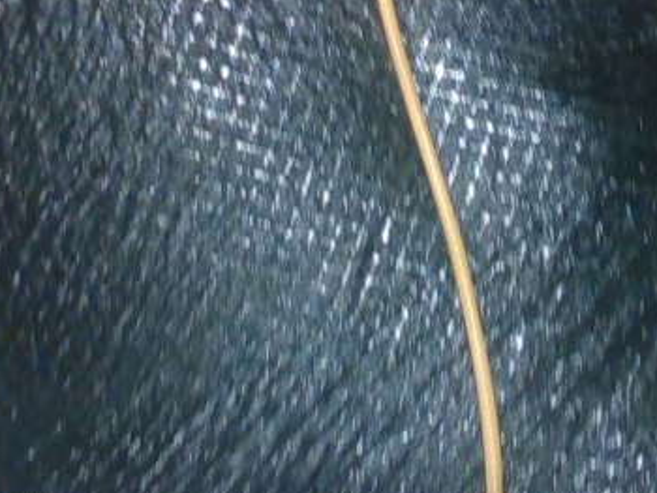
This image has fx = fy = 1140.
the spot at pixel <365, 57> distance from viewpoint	456mm
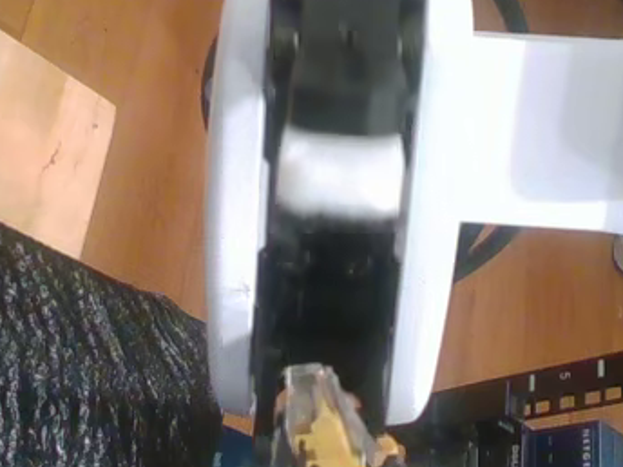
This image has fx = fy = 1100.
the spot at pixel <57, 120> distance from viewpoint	749mm
